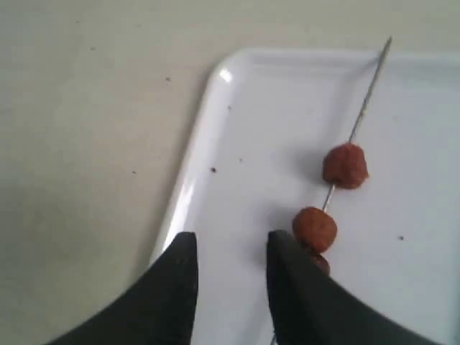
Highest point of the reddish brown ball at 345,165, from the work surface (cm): 1.9
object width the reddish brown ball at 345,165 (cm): 2.4
